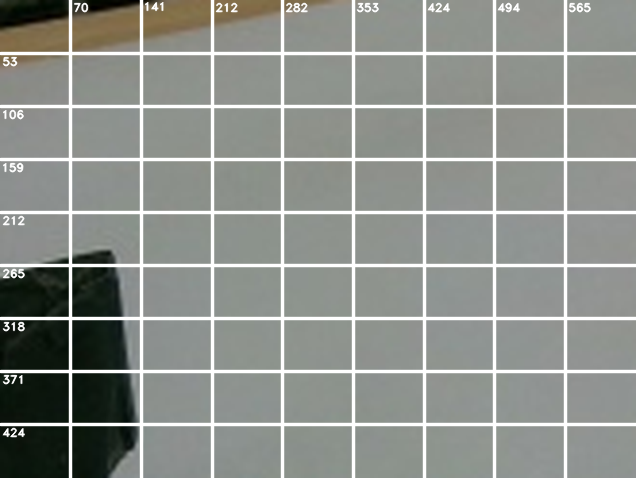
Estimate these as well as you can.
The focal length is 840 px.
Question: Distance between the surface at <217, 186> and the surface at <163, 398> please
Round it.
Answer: Approx. 10 cm

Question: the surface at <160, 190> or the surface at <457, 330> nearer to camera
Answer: The surface at <457, 330>

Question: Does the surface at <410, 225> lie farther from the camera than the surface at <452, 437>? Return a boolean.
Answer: True

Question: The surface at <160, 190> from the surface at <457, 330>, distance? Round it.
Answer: Approx. 13 cm

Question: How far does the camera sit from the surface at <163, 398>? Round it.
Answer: Approx. 23 cm

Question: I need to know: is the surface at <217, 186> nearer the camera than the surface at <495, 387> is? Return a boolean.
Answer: False

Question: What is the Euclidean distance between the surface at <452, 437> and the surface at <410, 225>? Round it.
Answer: Approx. 9 cm

